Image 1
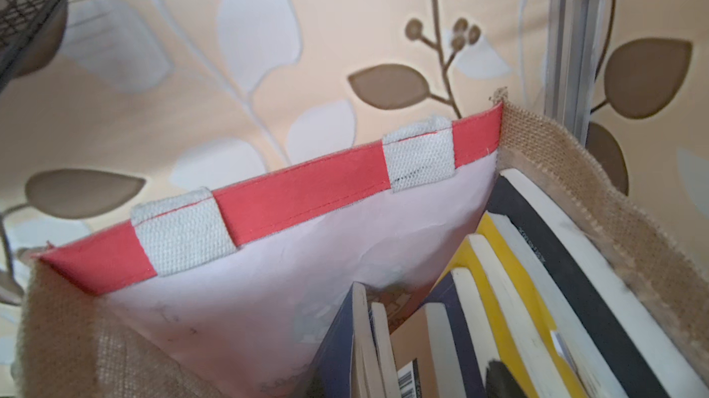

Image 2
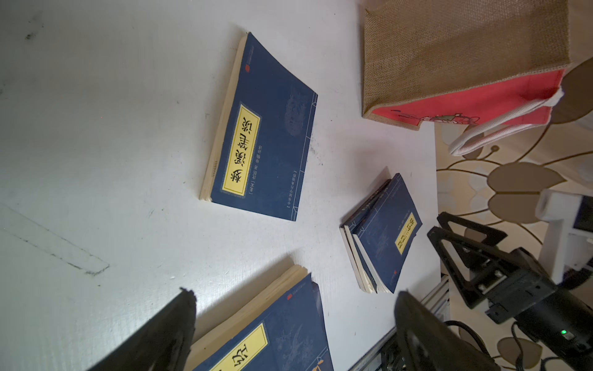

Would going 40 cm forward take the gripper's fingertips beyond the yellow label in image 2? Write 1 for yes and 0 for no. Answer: 1
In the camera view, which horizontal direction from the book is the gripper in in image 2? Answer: right
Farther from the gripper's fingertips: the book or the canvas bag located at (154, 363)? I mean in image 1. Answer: canvas bag
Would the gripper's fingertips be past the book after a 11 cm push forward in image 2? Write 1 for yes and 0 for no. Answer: 0
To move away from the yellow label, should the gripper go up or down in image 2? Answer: down
